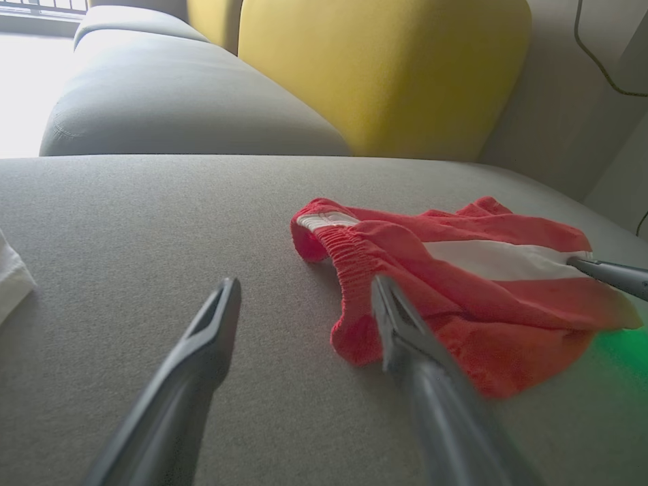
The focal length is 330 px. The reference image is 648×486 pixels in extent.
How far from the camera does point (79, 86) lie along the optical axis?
1.937 feet

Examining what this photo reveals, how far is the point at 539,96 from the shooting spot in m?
0.735

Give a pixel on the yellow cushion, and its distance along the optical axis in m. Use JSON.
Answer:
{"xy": [378, 67], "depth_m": 0.698}

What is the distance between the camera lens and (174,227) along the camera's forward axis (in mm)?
257

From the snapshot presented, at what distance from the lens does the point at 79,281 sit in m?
0.193

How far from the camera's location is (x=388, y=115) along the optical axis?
2.303ft

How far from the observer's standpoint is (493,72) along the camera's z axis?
2.290 ft

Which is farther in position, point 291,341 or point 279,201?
point 279,201

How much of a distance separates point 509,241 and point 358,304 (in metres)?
0.198

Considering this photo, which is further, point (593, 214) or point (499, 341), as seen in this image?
point (593, 214)

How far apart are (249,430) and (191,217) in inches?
7.06

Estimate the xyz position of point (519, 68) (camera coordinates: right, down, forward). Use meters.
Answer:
(0.414, -0.370, 0.729)

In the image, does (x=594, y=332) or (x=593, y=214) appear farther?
(x=593, y=214)

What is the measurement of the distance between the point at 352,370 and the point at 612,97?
78.8cm

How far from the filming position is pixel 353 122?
77.2 cm

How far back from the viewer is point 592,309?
10.96 inches

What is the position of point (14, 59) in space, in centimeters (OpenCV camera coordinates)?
(-193.5, -115.8, 192.7)

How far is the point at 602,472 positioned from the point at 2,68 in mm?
2796
